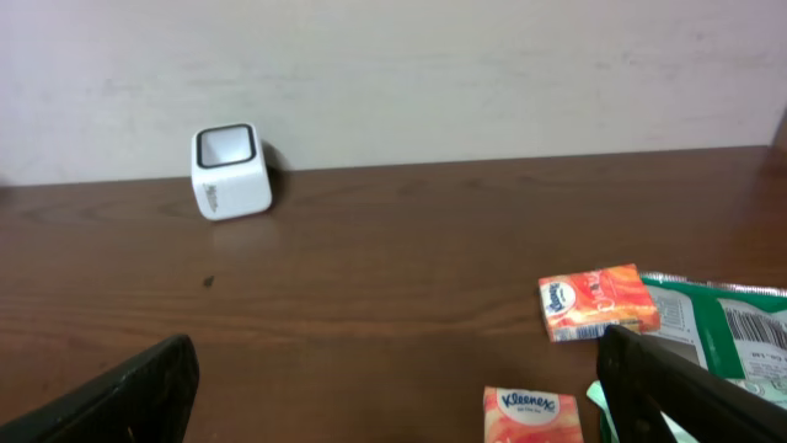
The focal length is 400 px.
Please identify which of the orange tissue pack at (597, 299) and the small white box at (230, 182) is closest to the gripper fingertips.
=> the orange tissue pack
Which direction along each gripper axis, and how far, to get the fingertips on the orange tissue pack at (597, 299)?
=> right: 15.1 cm, then down: 10.3 cm, then forward: 17.0 cm
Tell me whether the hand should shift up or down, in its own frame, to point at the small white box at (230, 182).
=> down
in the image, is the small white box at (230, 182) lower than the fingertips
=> no
